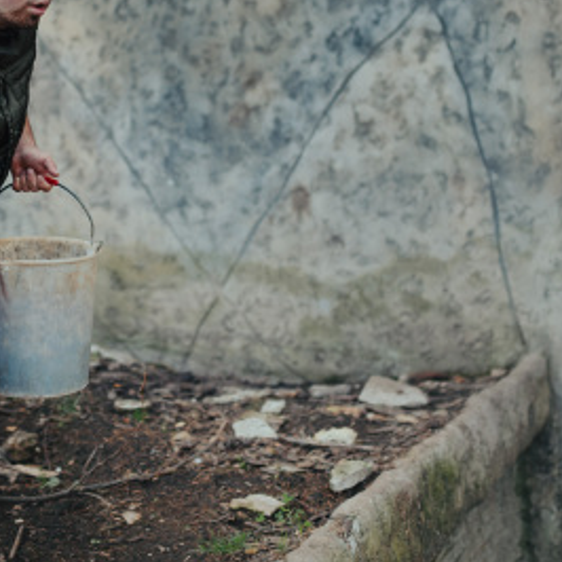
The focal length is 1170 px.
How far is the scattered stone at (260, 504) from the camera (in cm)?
336.7
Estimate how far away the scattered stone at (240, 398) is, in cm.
420.3
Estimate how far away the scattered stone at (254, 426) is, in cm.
388.7
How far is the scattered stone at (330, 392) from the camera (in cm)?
418.8
